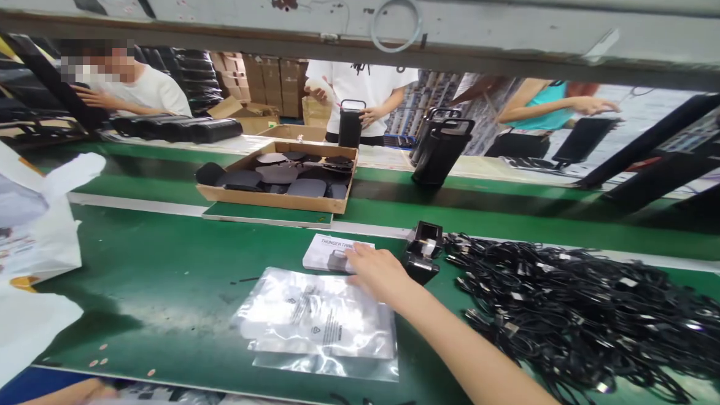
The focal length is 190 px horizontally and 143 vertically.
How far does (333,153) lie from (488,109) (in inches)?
106.16

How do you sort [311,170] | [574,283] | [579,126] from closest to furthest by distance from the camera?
[574,283], [311,170], [579,126]

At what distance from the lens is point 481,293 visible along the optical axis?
343mm

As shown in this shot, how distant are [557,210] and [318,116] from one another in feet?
6.243

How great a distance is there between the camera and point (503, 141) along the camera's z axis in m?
1.212

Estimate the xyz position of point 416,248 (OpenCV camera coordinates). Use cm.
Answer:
(10.5, 11.6, 37.1)

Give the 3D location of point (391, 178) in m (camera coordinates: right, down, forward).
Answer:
(0.181, -0.184, 1.150)

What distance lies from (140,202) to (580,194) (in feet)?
4.898

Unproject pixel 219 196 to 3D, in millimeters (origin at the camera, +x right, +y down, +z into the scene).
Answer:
(-329, -18, 430)

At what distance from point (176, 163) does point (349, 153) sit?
33.90 inches

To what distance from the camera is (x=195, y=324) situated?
252mm

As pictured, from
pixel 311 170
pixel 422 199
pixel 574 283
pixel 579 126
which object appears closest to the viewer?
pixel 574 283

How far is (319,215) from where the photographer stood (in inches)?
17.49

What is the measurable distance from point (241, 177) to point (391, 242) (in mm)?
417

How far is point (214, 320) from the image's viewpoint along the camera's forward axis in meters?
0.259

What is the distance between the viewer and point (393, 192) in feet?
3.981

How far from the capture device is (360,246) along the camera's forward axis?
353 millimetres

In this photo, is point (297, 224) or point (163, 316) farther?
point (297, 224)

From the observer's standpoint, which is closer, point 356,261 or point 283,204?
point 356,261

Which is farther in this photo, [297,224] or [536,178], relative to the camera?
[536,178]

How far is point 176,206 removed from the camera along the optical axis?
0.407 metres

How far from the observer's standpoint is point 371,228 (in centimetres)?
47.0

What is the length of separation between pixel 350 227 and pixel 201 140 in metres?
0.893
